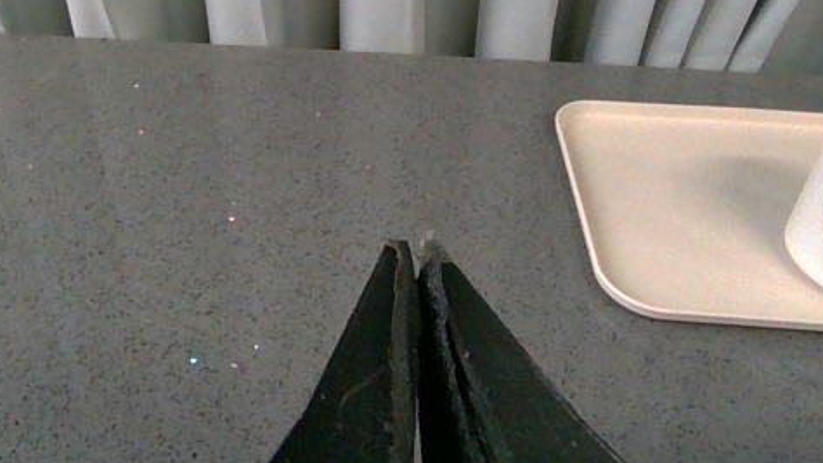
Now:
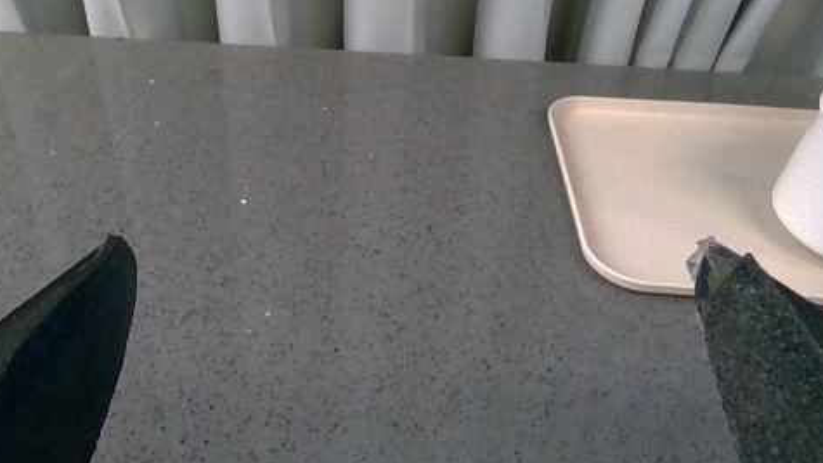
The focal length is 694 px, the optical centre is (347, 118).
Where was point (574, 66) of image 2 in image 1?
[581, 67]
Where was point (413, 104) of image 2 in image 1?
[412, 110]
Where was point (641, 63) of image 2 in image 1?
[653, 61]
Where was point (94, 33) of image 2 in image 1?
[77, 33]
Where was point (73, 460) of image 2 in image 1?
on the gripper
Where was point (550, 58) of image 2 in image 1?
[556, 56]
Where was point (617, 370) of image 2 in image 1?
[634, 409]
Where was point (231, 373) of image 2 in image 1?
[215, 416]
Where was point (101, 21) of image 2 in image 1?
[84, 19]
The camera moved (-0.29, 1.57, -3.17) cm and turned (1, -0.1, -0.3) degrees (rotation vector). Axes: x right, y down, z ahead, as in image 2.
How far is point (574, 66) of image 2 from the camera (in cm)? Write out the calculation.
Match in image 1: (581, 67)
Lens distortion: small
Without the rotation = (581, 67) rotated by (-1, 0.1, 0.3) degrees = (582, 80)
Disparity in y = 80 - 66 = 14 px
Pixels from centre = 80 - 118 = -38 px
Depth = (focal length · move down - pixels from centre · move ahead) / disparity = (694 · 1.57 - (-38) · (-3.17)) / 14 = (1089.58 - 120.46) / 14 = 969.12 / 14 = 69.2 cm
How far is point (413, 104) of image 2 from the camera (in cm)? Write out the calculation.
Match in image 1: (412, 110)
Lens distortion: small
Without the rotation = (412, 110) rotated by (-1, 0.1, 0.3) degrees = (413, 122)
Disparity in y = 122 - 104 = 18 px
Pixels from centre = 122 - 118 = 4 px
Depth = (focal length · move down - pixels from centre · move ahead) / disparity = (694 · 1.57 - 4 · (-3.17)) / 18 = (1089.58 - (-12.68)) / 18 = 1102.26 / 18 = 61.2 cm
